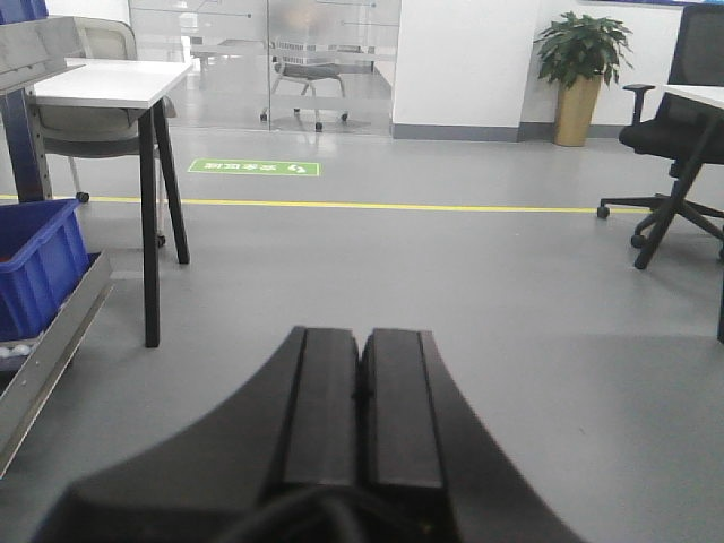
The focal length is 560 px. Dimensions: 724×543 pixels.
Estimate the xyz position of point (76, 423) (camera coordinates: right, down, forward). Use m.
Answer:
(-0.672, 0.442, 1.389)

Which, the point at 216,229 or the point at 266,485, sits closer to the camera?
the point at 266,485

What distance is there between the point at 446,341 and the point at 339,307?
38.6cm

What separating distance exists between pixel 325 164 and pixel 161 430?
238.9 centimetres

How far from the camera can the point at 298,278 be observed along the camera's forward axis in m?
2.13

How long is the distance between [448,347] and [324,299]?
481 millimetres

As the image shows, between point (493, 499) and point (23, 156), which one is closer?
point (493, 499)

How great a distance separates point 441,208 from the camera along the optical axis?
289.8 cm

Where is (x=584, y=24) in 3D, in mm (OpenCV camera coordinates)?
(1615, -1516, 3901)

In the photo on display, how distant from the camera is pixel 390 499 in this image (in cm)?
7.8

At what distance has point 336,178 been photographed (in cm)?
329.7

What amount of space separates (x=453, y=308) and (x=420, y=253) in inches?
17.71

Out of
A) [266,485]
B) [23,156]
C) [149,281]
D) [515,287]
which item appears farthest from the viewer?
[515,287]

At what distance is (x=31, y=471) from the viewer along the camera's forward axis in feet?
4.09

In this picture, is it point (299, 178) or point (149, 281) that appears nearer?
point (149, 281)

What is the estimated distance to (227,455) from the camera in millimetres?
75

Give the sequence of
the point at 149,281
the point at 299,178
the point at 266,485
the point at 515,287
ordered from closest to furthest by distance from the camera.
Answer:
1. the point at 266,485
2. the point at 149,281
3. the point at 515,287
4. the point at 299,178

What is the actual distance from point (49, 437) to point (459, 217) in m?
2.00

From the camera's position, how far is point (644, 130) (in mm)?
2562

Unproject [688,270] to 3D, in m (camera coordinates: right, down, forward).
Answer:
(1.397, 0.111, 2.335)

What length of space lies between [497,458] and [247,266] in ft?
7.09

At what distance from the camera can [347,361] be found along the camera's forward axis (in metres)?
0.11

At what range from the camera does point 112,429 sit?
54.04 inches
